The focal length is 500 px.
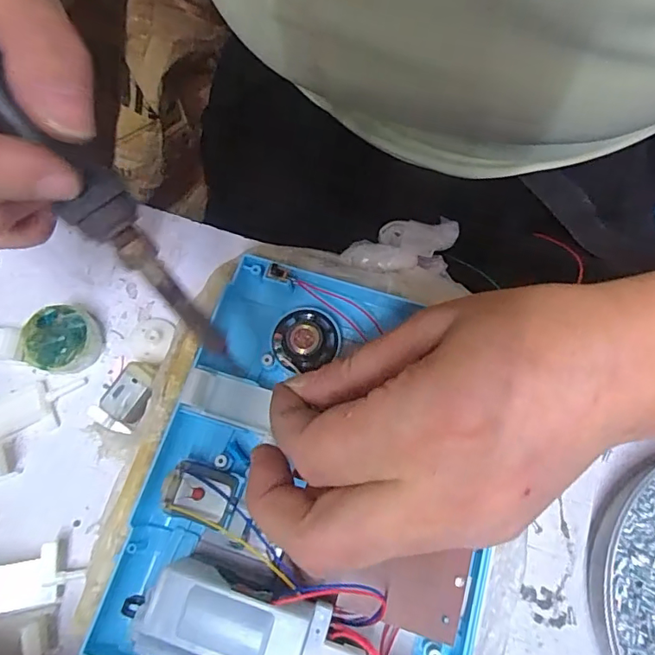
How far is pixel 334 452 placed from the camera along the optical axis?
144 millimetres

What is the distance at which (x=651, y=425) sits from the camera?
0.158 m

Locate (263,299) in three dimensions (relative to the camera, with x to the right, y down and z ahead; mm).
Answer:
(-29, -14, 228)

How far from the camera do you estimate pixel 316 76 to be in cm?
23.3

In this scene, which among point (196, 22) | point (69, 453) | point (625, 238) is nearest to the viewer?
point (69, 453)

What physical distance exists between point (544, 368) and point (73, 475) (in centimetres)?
21.5

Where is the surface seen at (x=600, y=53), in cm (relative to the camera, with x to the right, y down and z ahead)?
(10.2, -10.2, 17.8)

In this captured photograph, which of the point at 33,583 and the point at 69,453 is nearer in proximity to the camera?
the point at 33,583

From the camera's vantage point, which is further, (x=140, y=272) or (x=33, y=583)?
(x=33, y=583)

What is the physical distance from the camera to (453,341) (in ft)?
0.471

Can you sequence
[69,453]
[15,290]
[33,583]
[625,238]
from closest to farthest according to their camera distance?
[33,583] < [69,453] < [15,290] < [625,238]

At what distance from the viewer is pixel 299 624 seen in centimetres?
16.0

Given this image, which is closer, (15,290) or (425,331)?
(425,331)

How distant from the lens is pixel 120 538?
0.644 feet

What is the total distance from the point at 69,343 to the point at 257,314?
0.312 feet

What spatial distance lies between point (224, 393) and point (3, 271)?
159 millimetres

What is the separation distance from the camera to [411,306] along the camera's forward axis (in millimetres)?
220

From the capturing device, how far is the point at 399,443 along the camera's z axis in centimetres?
13.5

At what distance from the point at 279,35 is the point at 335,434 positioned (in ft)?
0.603

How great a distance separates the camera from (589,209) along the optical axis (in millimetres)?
338

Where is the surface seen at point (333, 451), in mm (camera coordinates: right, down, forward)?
(2, 35, 144)

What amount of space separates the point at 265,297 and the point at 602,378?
0.459 feet
